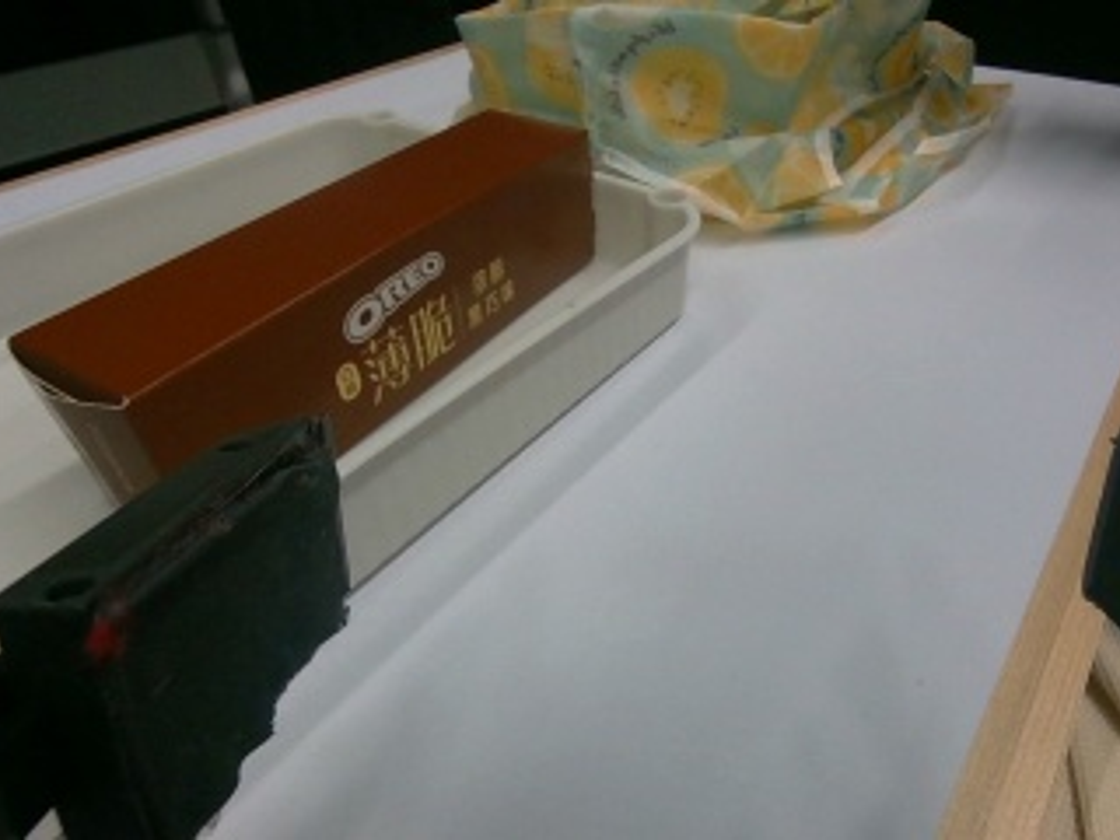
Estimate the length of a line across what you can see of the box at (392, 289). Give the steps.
Actual size ≈ 18.5 cm
Opposite edges: (74, 442), (589, 196)
Size in the image = √((589 - 74)² + (442 - 196)²) = 571 px
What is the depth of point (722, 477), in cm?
22.7
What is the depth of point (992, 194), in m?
0.378
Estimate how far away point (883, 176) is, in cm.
36.9
